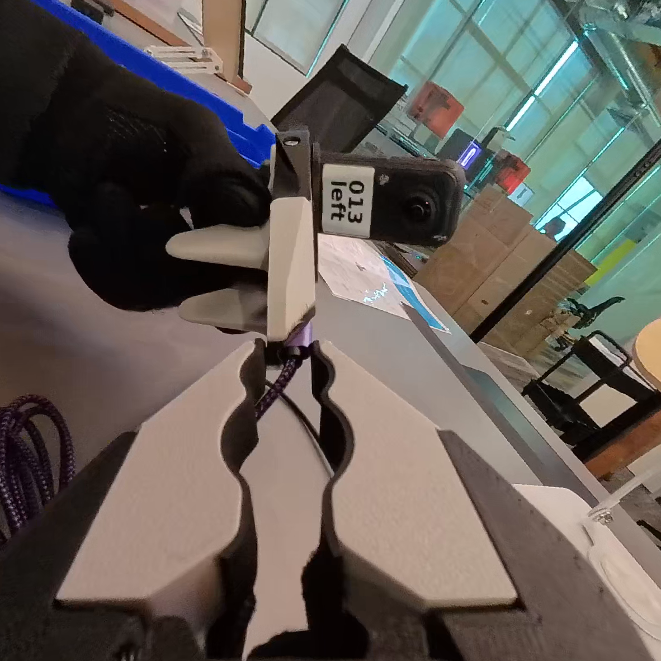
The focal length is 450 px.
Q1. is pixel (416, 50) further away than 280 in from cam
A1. No.

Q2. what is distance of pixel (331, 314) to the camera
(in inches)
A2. I'd estimate 21 in.

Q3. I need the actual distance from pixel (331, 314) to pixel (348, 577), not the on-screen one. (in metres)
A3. ~0.46 m

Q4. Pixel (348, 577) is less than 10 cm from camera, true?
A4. Yes.

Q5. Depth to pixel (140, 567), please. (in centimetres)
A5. Somewhere near 6 cm.

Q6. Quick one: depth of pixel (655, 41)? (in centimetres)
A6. Maybe 475 cm.

